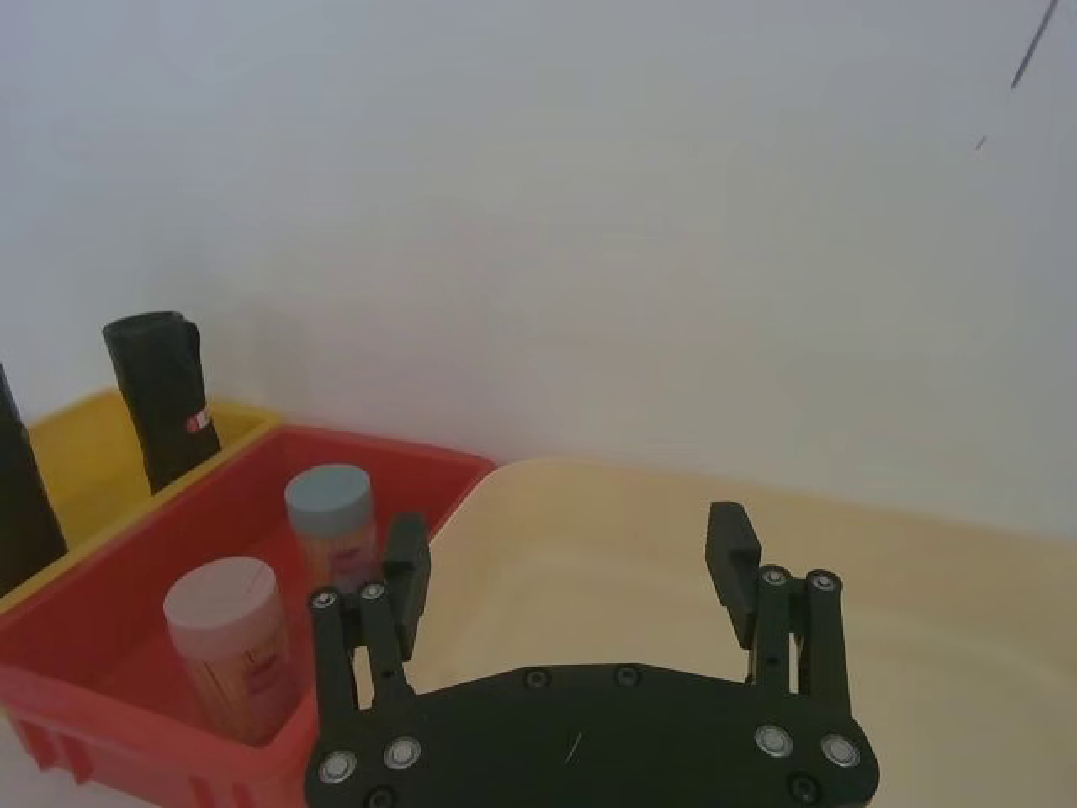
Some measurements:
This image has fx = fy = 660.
### checking depth order, the pink-lidded jar at (226, 621) or the grey-blue lid nearer the camera?
the pink-lidded jar

### How far should the jaws open to grab the grey-blue lid? A rough figure will do.
around 48 mm

### Give an estimate of the distance between the pink-lidded jar at (226, 621) and the grey-blue lid at (327, 497). A rough figure will do.
around 100 mm

